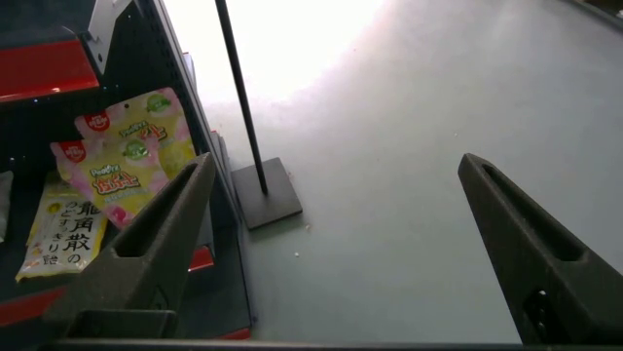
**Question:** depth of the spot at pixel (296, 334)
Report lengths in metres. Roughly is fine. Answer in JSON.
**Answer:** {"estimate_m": 1.00}

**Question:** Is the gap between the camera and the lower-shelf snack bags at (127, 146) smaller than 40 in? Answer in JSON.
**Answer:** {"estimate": true}

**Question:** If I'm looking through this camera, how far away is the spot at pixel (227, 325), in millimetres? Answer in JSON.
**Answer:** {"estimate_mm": 910}

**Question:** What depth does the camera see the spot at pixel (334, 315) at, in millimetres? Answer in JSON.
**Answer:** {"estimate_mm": 1042}

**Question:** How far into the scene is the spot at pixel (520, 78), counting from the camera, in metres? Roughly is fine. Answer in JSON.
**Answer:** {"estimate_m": 1.78}

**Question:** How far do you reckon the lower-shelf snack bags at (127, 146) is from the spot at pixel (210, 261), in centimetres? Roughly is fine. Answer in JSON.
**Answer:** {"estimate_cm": 26}

